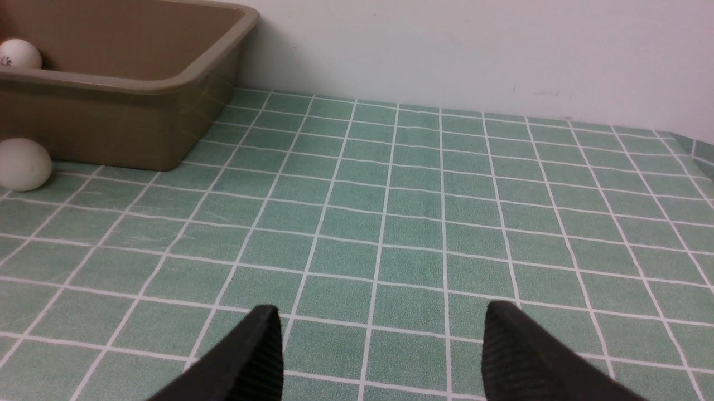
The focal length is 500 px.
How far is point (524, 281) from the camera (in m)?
0.351
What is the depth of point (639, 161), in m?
0.508
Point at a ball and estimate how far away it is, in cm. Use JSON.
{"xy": [25, 162], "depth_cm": 37.4}
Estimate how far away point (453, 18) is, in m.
0.518
